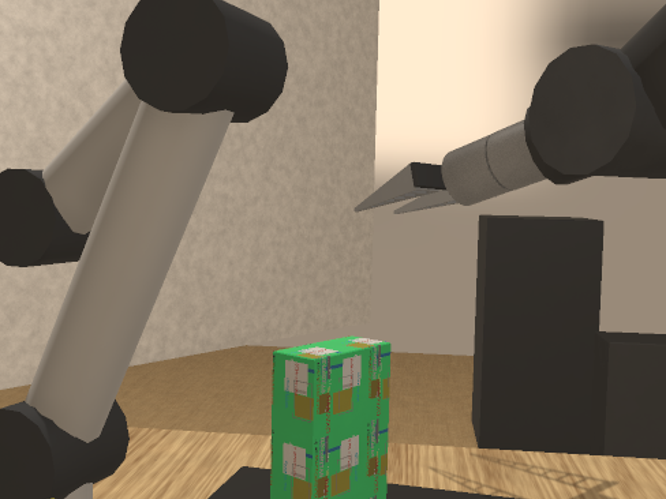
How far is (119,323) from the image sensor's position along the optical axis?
45.2cm

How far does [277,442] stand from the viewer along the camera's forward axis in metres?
0.567

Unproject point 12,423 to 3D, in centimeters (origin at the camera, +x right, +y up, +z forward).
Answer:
(-18.4, -10.0, 45.8)

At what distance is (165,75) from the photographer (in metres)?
0.408

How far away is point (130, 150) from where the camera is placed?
17.03 inches

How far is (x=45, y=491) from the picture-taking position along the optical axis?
1.484 ft

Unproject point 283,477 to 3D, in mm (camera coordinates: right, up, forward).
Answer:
(-35, -161, 564)

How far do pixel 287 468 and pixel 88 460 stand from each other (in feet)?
0.476

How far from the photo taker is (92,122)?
473 mm

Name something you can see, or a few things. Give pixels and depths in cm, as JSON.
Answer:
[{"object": "box", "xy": [329, 454], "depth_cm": 56.0}]

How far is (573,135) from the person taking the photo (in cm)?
64.3

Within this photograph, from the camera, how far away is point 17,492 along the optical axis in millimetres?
460
